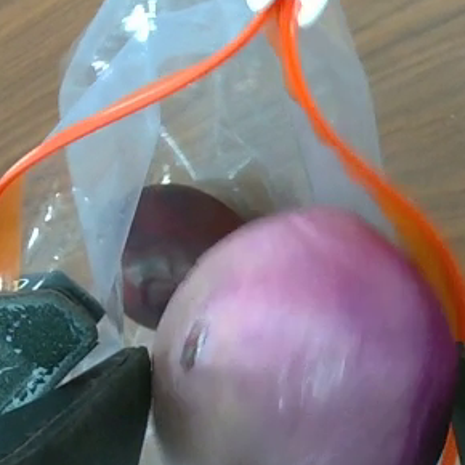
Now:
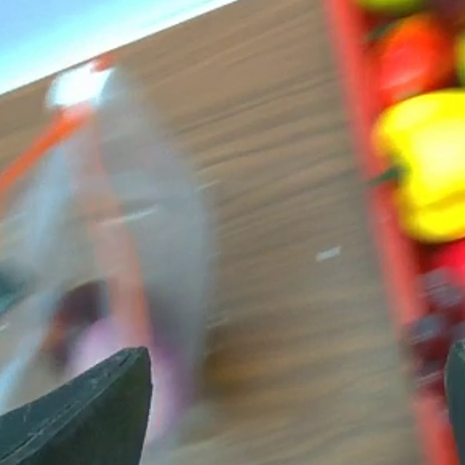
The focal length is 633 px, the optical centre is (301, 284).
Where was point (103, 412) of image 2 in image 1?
on the gripper
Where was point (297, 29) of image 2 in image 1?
out of view
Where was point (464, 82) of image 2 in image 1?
out of view
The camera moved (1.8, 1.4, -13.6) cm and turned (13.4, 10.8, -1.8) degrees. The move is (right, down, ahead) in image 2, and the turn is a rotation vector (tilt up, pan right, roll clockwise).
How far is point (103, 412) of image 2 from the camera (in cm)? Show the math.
In image 1: it moves with the camera, so can't triangulate
Depth ≈ 11.5 cm
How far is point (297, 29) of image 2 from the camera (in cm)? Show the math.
In image 1: out of view, so can't triangulate
Depth ≈ 48.0 cm
